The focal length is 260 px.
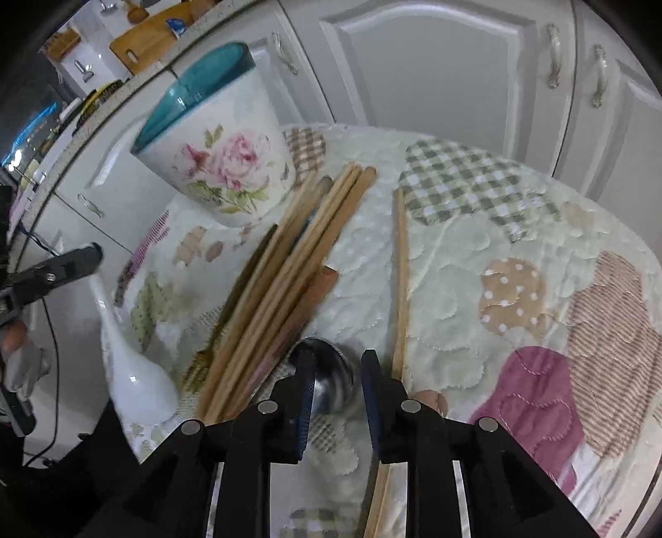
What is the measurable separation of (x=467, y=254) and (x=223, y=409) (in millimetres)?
175

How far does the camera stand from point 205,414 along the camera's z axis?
0.139 metres

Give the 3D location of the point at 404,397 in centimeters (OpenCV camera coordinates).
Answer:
(2.6, 3.8, 8.6)

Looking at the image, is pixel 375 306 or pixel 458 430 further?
pixel 375 306

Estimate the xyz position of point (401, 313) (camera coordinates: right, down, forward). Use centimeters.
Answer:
(3.6, 1.0, 13.1)

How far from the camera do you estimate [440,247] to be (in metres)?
0.142

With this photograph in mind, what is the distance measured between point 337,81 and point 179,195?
13.51 inches

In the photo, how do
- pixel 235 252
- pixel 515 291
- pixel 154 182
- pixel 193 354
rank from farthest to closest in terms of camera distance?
pixel 154 182, pixel 235 252, pixel 193 354, pixel 515 291

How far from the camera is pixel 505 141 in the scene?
292 millimetres

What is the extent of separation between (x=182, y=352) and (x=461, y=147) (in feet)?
0.929

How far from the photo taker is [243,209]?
192 millimetres

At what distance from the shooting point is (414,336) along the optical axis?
0.418 feet

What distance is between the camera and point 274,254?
17.8 cm

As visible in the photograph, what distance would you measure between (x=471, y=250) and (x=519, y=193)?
0.224ft

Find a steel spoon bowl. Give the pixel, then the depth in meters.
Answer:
[331, 372], 0.108 meters

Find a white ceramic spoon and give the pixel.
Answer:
(137, 372)

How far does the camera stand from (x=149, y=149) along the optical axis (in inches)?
4.50

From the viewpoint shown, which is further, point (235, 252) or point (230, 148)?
point (235, 252)

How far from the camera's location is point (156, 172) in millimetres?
142
